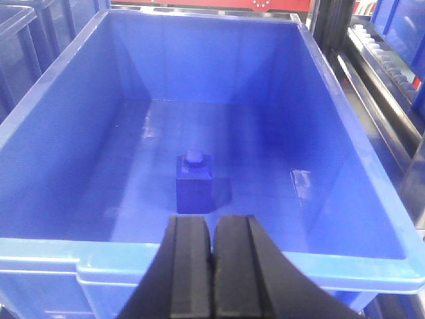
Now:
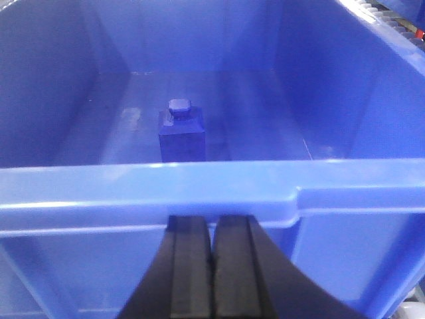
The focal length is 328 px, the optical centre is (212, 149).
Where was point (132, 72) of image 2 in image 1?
[153, 99]
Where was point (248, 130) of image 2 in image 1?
[248, 168]
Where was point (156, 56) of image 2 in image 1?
[175, 87]
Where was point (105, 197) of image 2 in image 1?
hidden
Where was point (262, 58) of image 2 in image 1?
[267, 96]
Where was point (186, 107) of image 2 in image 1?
[200, 160]
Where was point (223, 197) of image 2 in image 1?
hidden
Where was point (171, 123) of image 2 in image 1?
[187, 171]
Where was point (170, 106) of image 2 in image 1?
[186, 157]
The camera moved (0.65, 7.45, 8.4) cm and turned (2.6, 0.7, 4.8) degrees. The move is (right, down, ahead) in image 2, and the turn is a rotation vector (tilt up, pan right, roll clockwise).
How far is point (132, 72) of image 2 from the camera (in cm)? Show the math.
Same point in image 1: (153, 99)
Lens distortion: small
Corrected for the turn = (153, 99) rotated by (-2.6, -0.7, -4.8) degrees = (146, 119)
Disparity in y = 119 - 72 = 47 px
Pixels from centre = 119 - 149 = -30 px
Depth = (focal length * move down - pixels from centre * move ahead) / disparity = (328 * 7.45 - (-30) * 8.4) / 47 = (2443.6 - (-252)) / 47 = 2695.6 / 47 = 57.4 cm
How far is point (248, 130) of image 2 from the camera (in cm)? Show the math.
Same point in image 1: (248, 168)
Lens distortion: small
Corrected for the turn = (248, 168) rotated by (-2.6, -0.7, -4.8) degrees = (246, 180)
Disparity in y = 180 - 130 = 50 px
Pixels from centre = 180 - 149 = 31 px
Depth = (focal length * move down - pixels from centre * move ahead) / disparity = (328 * 7.45 - 31 * 8.4) / 50 = (2443.6 - 260.4) / 50 = 2183.2 / 50 = 43.7 cm
